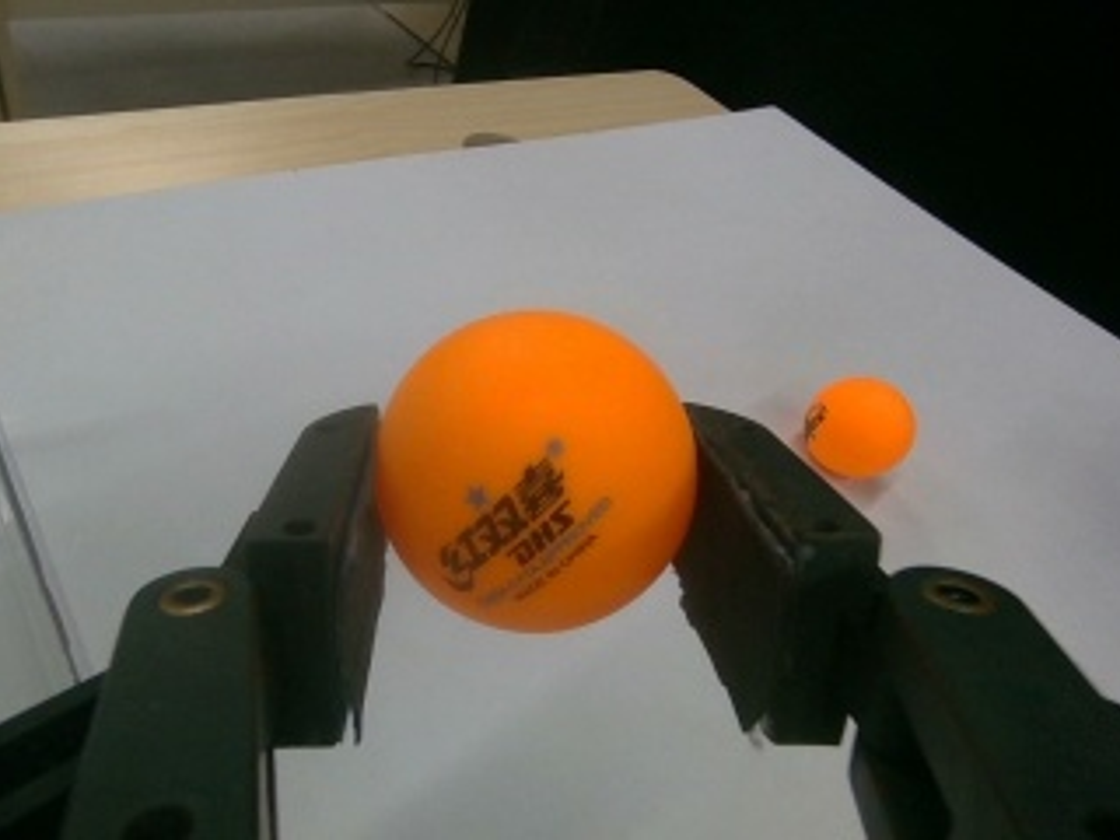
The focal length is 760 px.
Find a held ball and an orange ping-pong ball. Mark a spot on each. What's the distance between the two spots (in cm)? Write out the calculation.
Held ball: at (862, 425), depth: about 28.8 cm
Orange ping-pong ball: at (537, 470), depth: about 6.8 cm
Offset in the image plane: about 14.8 cm
Depth offset = 28.8 - 6.8 = 22.0 cm
Straight-line distance = sqrt(offset in the image plane^2 + depth offset^2) = sqrt(14.8^2 + 22.0^2) = 26.5 cm
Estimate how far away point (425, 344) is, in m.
0.304
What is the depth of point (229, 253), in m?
0.311
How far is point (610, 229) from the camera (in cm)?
39.8
